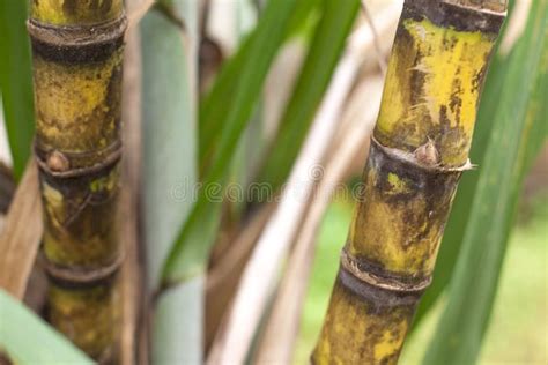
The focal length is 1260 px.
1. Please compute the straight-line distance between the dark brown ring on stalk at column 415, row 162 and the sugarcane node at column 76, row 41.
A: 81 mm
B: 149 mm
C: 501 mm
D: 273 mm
B
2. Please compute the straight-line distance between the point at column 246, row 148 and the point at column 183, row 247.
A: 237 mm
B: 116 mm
B
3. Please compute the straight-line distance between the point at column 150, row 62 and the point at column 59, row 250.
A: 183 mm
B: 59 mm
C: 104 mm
C
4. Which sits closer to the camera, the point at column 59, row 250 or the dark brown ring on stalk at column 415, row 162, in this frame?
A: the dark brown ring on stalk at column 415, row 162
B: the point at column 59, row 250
A
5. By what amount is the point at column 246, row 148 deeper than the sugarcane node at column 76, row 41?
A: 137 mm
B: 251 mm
B
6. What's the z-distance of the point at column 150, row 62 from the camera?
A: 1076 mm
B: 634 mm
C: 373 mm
B
